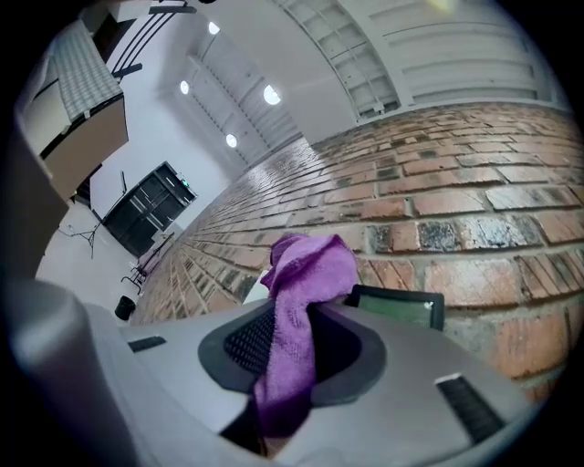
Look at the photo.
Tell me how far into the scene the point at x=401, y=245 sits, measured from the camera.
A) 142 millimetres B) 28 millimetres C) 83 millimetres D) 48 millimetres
A
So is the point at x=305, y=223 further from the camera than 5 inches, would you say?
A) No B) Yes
B
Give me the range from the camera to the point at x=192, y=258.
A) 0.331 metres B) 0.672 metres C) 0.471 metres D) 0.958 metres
B
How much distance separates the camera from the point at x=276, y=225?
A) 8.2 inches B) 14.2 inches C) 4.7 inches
B
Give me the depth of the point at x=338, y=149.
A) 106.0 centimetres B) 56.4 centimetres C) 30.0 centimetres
B
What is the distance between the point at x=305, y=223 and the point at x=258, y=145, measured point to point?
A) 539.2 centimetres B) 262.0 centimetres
A
